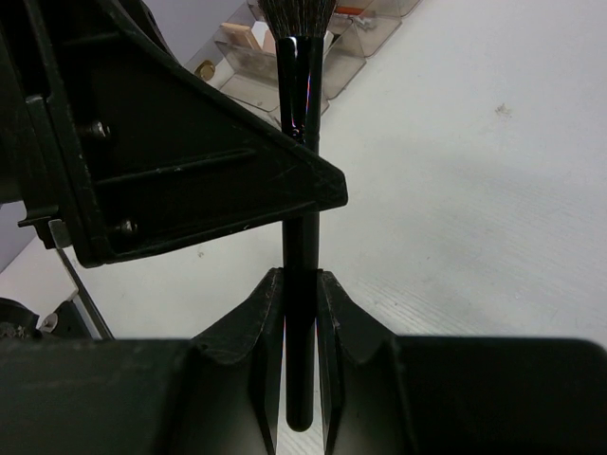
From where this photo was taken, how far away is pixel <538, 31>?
~0.389 metres
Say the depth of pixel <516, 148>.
~0.333 metres
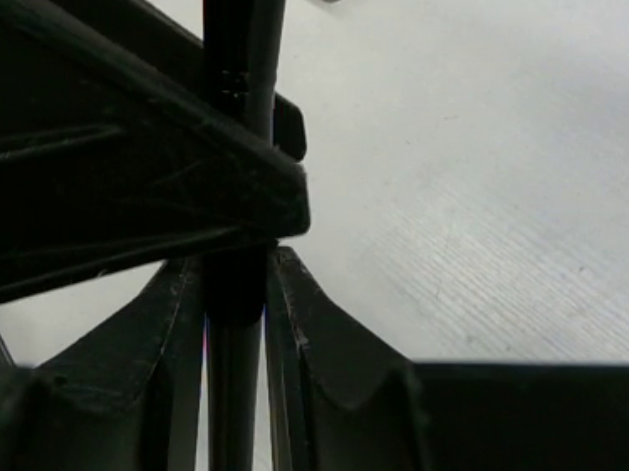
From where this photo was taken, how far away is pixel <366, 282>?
~0.350 metres
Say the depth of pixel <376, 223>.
~0.360 metres
